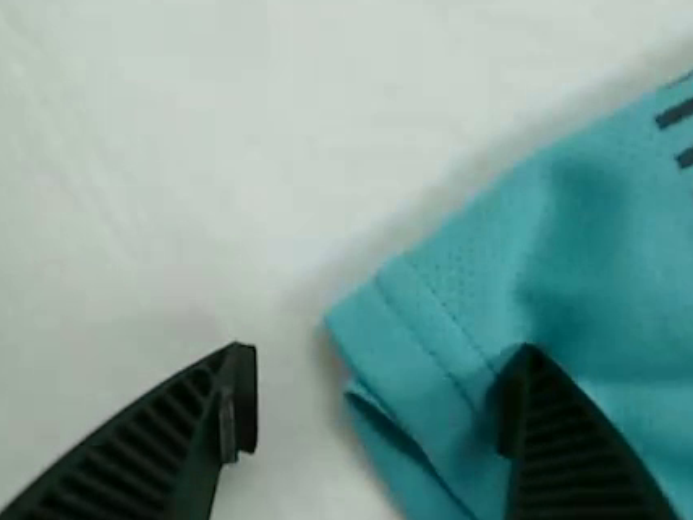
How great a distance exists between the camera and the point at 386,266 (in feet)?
0.403

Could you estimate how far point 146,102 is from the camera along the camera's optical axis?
130mm

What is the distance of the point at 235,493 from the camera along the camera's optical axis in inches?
5.60

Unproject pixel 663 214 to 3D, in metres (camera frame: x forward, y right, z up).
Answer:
(0.117, 0.049, 0.007)

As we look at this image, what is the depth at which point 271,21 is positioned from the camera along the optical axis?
12.4cm

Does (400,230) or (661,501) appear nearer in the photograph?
(661,501)

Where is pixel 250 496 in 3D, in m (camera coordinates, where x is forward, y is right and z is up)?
(0.142, -0.019, -0.046)

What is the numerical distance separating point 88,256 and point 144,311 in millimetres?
15

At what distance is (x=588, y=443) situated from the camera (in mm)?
102

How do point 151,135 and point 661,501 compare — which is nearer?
point 661,501

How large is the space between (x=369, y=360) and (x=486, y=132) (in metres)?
0.043

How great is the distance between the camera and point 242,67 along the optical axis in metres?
0.126

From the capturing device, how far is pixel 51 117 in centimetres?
13.3

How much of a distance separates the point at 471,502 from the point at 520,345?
1.17 inches

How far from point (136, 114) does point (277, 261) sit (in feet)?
0.121

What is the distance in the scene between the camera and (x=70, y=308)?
140mm

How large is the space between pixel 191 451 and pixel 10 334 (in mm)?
63

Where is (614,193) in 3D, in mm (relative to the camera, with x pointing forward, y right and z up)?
(117, 41, 10)

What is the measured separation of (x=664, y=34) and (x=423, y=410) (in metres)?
0.070

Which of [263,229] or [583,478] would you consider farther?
[263,229]

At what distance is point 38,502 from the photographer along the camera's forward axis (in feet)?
0.292
